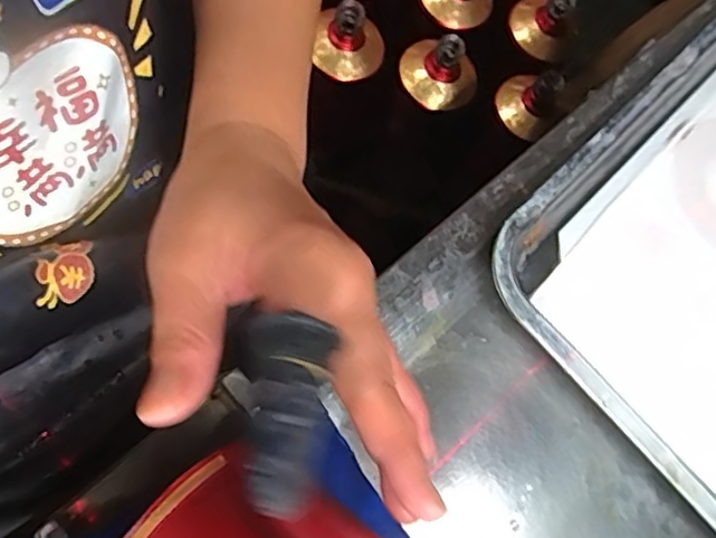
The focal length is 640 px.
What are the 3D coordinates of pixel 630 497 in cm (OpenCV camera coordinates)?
(14.8, 12.5, 33.0)

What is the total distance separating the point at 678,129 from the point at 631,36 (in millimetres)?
887

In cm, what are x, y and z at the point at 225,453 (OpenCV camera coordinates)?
(-4.5, 6.3, 21.0)

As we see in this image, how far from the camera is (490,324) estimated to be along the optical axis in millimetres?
343

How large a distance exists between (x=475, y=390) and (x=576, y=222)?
0.117 m

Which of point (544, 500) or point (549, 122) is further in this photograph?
point (549, 122)

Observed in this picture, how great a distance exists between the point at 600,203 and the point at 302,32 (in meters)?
0.192

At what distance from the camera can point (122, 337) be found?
326 mm

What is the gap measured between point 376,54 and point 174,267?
466 mm

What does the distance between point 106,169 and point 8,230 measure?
0.045m

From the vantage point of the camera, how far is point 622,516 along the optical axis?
0.325 meters

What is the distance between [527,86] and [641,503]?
17.04 inches

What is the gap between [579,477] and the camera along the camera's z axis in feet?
1.073

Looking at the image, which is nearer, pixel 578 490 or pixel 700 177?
pixel 578 490

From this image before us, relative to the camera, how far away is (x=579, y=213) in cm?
37.5

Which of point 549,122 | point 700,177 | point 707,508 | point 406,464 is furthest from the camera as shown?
point 549,122

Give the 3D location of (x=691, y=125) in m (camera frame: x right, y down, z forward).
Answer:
(0.205, -0.084, 0.409)

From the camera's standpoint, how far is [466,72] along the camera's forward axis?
663 millimetres

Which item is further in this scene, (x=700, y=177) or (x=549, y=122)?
(x=549, y=122)

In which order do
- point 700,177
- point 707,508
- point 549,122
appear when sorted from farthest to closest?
point 549,122, point 700,177, point 707,508

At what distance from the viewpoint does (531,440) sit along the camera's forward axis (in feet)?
1.076

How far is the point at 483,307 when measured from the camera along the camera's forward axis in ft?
1.128

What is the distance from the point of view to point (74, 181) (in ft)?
0.863
